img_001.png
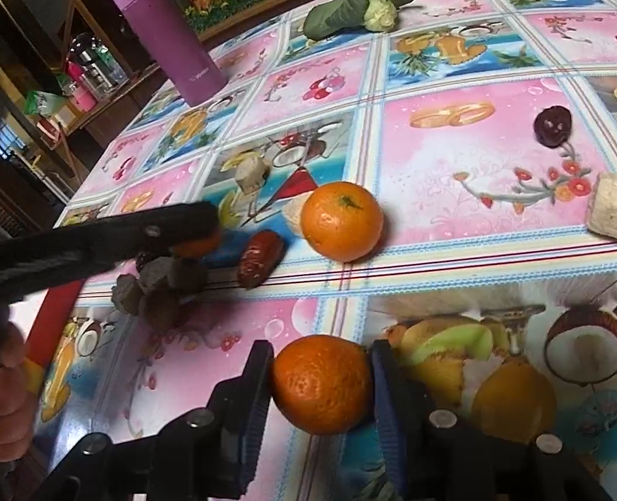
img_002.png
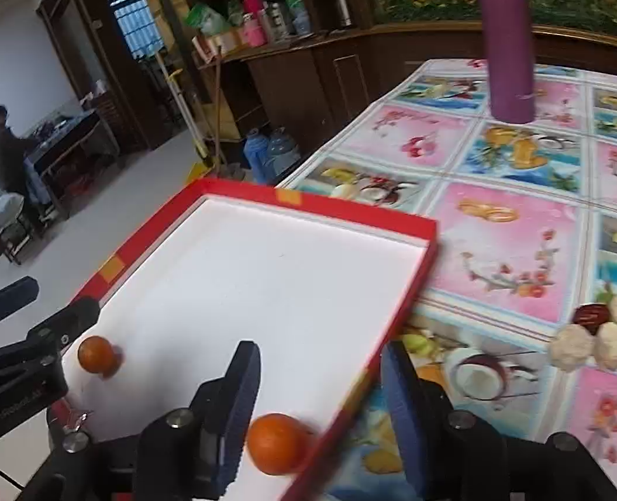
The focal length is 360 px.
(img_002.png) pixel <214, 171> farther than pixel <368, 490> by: 197.7 centimeters.
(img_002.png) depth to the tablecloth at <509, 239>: 24.6 centimeters.
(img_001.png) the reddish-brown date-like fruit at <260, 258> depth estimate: 17.5 centimeters.
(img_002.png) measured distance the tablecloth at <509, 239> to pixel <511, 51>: 24.4 centimeters.
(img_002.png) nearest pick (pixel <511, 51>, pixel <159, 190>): Pixel <511, 51>.
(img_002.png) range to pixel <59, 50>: 323.7 centimeters.
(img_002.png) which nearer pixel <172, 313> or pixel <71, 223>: Pixel <172, 313>.
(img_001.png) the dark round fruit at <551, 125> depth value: 14.1 centimeters.
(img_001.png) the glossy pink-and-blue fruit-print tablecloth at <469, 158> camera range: 16.9 centimeters.
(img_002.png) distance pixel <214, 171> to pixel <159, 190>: 65.7 centimeters.
